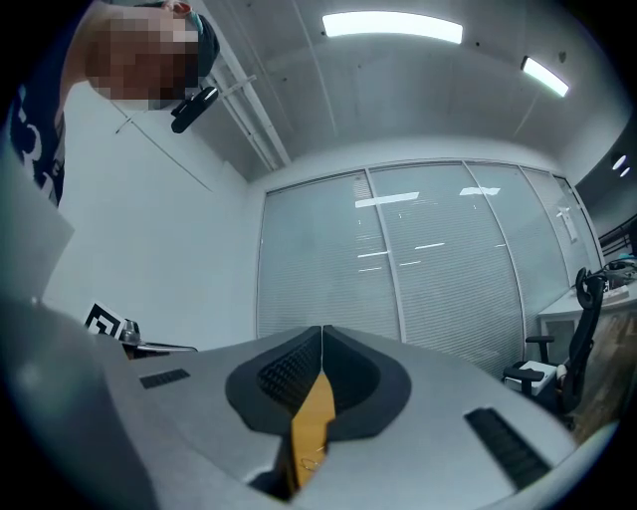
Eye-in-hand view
1. Pixel (331, 134) nearer to the lens than pixel (208, 211)? Answer yes or no.
no
2. hey which is further back, pixel (324, 127) or pixel (401, 127)
pixel (324, 127)
3. I need to know which of pixel (293, 199) and pixel (250, 175) is farther from the camera.
pixel (250, 175)
4. Length of the straight line joining pixel (324, 127) and pixel (293, 199)? (in feet)
3.9
